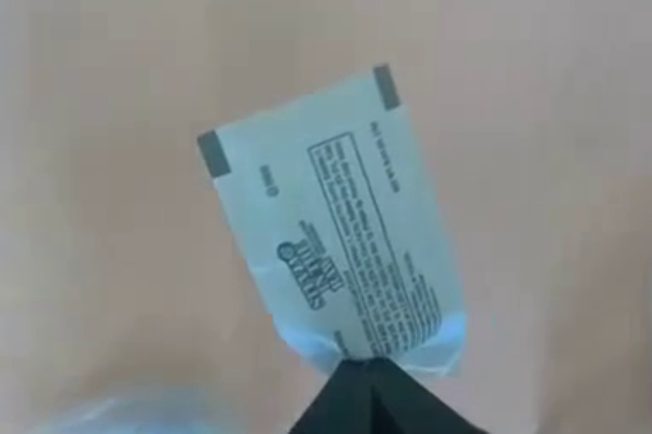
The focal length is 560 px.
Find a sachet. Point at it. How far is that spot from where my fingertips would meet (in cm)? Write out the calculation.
Where the fingertips would meet: at (356, 388), depth ≈ 10.9 cm
Sachet: at (340, 217), depth ≈ 9.9 cm
Ahead = object depth − fingertip depth = 9.9 − 10.9 = -1.0 cm
Right of the fingertips ≈ -0.4 cm
Down from the fingertips ≈ -3.2 cm
Total distance = √(ahead² + right² + down²) = √((-1.0)² + (-0.4)² + (-3.2)²) = 3.4 cm
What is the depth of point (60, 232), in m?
0.159
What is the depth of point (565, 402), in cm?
18.2
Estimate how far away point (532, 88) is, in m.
0.144
